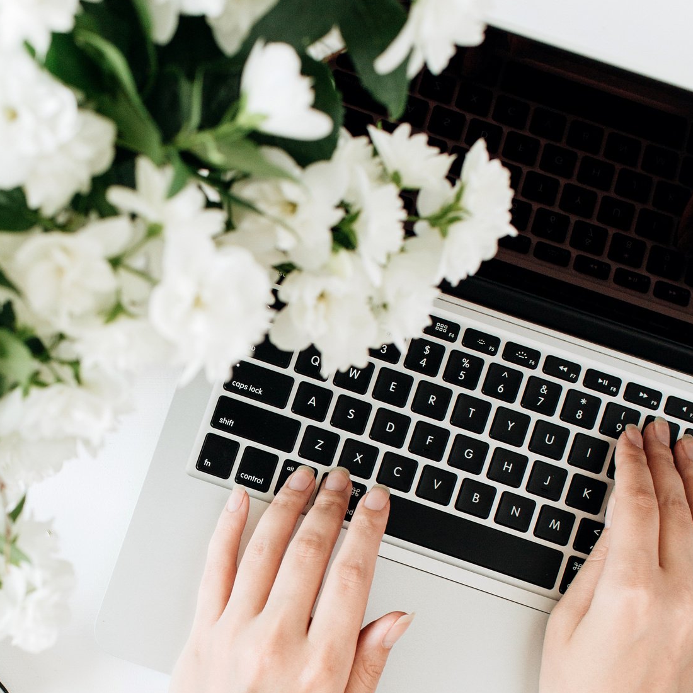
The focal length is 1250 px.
Along the camera's viewing axis, the black keyboard key at (473, 542) is 0.596 metres out.
Judging from the image, the black keyboard key at (473, 542) is about 0.085 metres long.
